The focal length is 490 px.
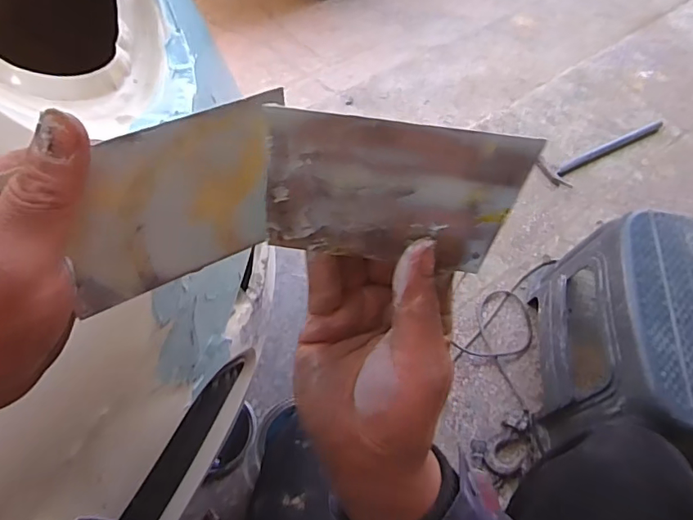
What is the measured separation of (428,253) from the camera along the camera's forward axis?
24.4 cm

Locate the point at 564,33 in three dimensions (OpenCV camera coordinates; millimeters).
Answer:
(792, -819, 1725)

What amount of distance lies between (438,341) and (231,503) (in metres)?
0.817

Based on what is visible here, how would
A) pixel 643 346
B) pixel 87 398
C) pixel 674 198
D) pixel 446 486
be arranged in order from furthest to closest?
1. pixel 674 198
2. pixel 643 346
3. pixel 87 398
4. pixel 446 486

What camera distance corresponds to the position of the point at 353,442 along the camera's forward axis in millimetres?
269

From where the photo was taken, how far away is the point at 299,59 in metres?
1.578

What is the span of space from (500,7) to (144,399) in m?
1.823

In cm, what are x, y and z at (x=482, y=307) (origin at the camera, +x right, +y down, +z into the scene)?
(31.4, 10.9, 111.5)

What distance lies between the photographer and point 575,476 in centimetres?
50.8

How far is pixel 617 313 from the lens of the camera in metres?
0.808

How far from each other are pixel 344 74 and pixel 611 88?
2.800 ft

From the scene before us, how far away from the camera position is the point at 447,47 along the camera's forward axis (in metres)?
1.553

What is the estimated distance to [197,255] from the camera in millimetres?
265

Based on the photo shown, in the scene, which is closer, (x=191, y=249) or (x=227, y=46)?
(x=191, y=249)

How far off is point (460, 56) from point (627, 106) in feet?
1.800

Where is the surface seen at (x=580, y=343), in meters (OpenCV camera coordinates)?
(0.548, 0.195, 1.118)

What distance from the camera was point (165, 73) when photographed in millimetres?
466

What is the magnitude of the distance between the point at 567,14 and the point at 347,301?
6.284 feet

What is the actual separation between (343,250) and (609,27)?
1930mm

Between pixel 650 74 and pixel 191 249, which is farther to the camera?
pixel 650 74

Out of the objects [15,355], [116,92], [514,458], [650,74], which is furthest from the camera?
[650,74]

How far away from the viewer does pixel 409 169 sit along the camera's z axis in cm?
24.1

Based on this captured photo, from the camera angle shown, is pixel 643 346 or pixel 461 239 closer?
pixel 461 239
